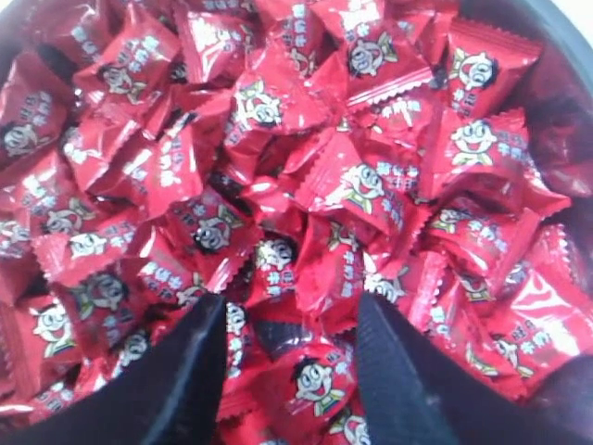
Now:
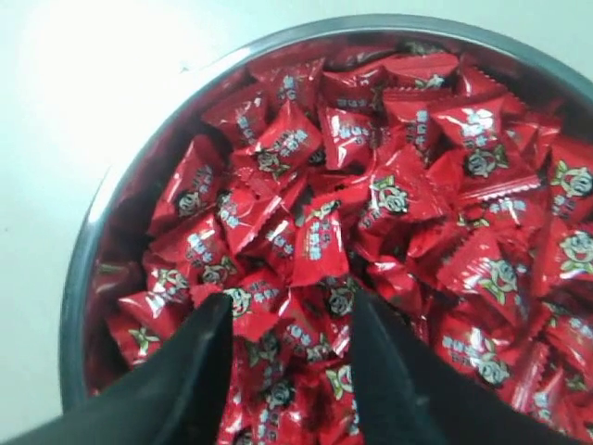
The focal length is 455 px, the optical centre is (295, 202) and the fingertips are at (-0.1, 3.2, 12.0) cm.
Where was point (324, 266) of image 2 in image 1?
[176, 191]
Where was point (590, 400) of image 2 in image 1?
[496, 309]
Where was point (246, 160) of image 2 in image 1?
[92, 82]
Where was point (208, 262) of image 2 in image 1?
[51, 208]
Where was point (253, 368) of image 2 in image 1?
[87, 319]
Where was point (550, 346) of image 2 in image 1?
[450, 254]
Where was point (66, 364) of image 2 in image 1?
out of view
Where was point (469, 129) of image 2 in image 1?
[350, 17]
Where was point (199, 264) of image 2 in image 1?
[41, 211]
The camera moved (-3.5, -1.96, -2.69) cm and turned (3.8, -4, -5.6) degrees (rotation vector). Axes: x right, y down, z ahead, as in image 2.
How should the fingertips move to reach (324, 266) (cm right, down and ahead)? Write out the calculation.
Same point in image 1: (176, 191)
Lens distortion: small
With the camera's turn undone = (176, 191) rotated by (-3.8, 4, 5.6) degrees = (210, 211)
Disparity in x = 210 - 324 = -114 px
Pixels from centre = 210 - 295 = -85 px
Depth = (focal length · move right - pixels from centre · move ahead) / disparity = (455 · (-3.5) - (-85) · (-2.69)) / (-114) = (-1592.5 - 228.65) / (-114) = -1821.15 / (-114) = 16.0 cm
Right of the camera = (x - centre x) · depth / focal length = (324 - 295) · 16.0 / 455 = 1.0 cm
Down from the camera = (y - centre y) · depth / focal length = (266 - 202) · 16.0 / 455 = 2.3 cm
Offset = (right, down, depth) - fingertips = (1.0, 2.3, 16.0) - (-0.1, 3.2, 12.0) = (1.1, -0.9, 4.0) cm
Between the fingers? no
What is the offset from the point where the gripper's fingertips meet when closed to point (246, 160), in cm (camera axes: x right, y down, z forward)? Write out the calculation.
Same point in image 1: (92, 82)
Lens distortion: small
With the camera's turn undone = (92, 82) rotated by (-3.8, 4, 5.6) degrees = (142, 100)
Disparity in x = 142 - 246 = -104 px
Pixels from centre = 142 - 295 = -153 px
Depth = (focal length · move right - pixels from centre · move ahead) / disparity = (455 · (-3.5) - (-153) · (-2.69)) / (-104) = (-1592.5 - 411.57) / (-104) = -2004.07 / (-104) = 19.3 cm
Right of the camera = (x - centre x) · depth / focal length = (246 - 295) · 19.3 / 455 = -2.1 cm
Down from the camera = (y - centre y) · depth / focal length = (160 - 202) · 19.3 / 455 = -1.8 cm
Offset = (right, down, depth) - fingertips = (-2.1, -1.8, 19.3) - (-0.1, 3.2, 12.0) = (-2.0, -5.0, 7.3) cm
Between the fingers? no
